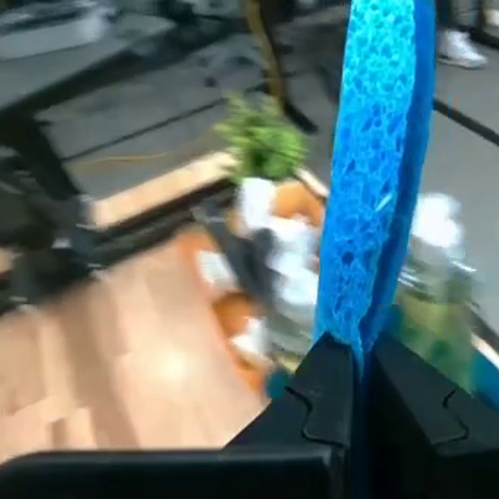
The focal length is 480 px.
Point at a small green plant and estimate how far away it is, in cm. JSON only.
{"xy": [267, 141], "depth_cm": 61.9}
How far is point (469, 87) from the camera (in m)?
2.65
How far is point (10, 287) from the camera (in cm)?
66.3
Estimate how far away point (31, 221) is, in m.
0.60
